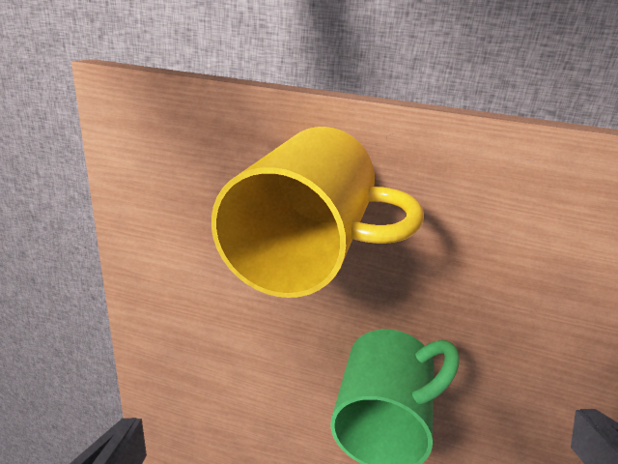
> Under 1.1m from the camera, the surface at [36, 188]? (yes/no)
no
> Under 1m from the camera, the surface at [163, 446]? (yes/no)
yes
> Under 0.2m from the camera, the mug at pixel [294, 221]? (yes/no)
no
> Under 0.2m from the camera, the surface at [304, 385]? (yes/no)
no
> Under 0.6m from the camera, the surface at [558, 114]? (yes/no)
no
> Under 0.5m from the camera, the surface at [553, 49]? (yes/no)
no
